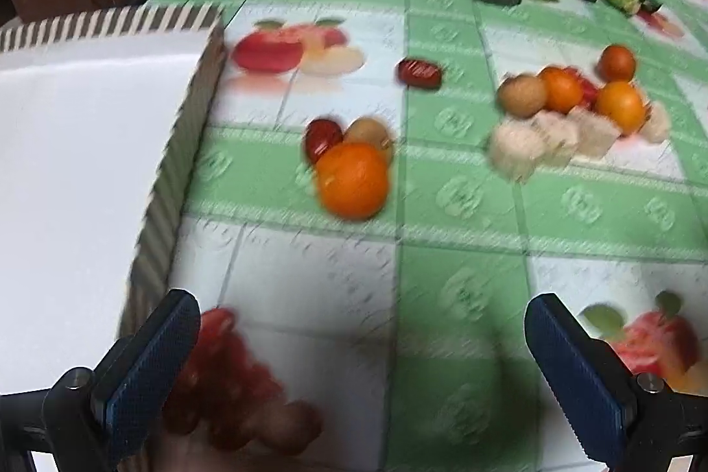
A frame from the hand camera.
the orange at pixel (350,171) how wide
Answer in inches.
1.2 inches.
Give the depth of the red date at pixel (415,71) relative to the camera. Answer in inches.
8.9 inches.
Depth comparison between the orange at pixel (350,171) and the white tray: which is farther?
The white tray.
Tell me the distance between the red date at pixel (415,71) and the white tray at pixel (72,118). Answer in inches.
8.4 inches.
